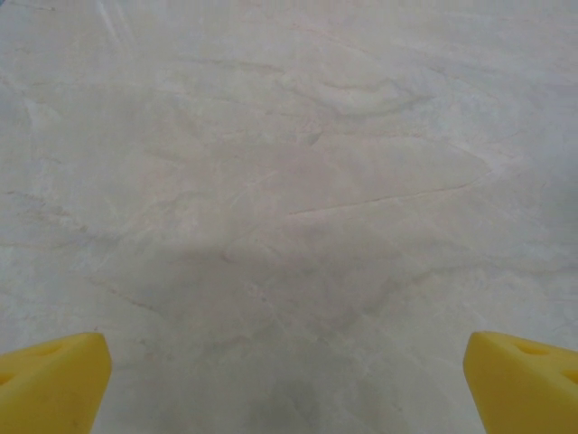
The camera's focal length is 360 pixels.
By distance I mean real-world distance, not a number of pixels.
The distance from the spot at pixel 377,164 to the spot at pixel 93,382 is 16.9 centimetres.
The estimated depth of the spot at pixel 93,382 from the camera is 8.7 centimetres.
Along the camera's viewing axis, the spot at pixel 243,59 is 24.4 centimetres out.
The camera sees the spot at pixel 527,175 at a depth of 19.9 centimetres.
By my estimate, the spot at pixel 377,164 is 20.2 centimetres from the camera.
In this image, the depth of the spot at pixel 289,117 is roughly 21.9 centimetres.
